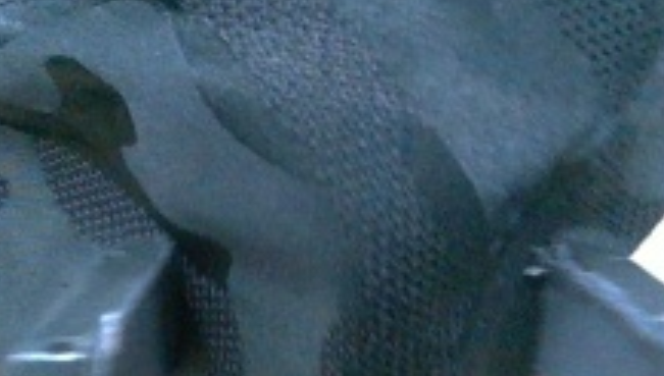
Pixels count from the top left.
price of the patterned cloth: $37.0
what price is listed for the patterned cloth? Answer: 37.0 dollars
Give me the depth of point (218, 68). [centimeters] Roughly is fine. Answer: about 8 cm
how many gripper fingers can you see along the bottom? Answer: two of them
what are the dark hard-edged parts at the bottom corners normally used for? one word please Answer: gripping
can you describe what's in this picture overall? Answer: it's a blurry close-up of dark bluish-grey fabric with a camouflage-like pattern of smooth patches, darker blotches and mesh-textured areas. two dark, shiny-edged gripper parts poke in at the bottom left and bottom right. there's also a small bright patch at the right edge.
